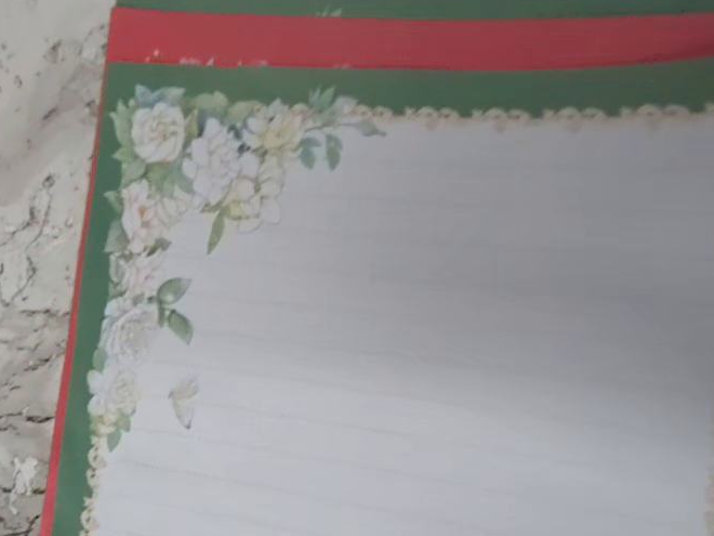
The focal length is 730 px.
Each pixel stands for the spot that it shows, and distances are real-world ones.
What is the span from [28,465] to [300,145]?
0.12 meters

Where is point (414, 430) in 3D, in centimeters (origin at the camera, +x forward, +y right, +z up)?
(18.5, 1.3, -3.8)

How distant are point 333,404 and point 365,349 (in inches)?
0.61

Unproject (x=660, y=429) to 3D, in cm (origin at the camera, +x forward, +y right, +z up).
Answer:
(17.9, 6.6, -3.5)

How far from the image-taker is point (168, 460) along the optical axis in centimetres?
18.9

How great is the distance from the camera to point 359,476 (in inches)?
7.27

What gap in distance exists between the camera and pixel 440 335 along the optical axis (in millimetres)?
187

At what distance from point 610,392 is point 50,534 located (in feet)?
0.49

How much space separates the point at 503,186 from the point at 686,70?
0.04 m

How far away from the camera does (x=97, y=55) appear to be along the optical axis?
210mm

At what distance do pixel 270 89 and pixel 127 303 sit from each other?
67 millimetres

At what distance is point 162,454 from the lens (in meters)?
0.19

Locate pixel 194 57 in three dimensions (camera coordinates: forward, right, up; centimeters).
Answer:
(20.4, -4.7, 5.4)

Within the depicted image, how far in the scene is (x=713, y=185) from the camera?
0.18 meters

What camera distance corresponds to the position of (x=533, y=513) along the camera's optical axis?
0.588 feet

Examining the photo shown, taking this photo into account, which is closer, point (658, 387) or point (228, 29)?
point (658, 387)

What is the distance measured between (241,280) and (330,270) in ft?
0.08

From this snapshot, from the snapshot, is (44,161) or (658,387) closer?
(658,387)

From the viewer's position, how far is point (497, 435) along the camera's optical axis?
18.3 centimetres

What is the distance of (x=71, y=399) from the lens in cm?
19.1
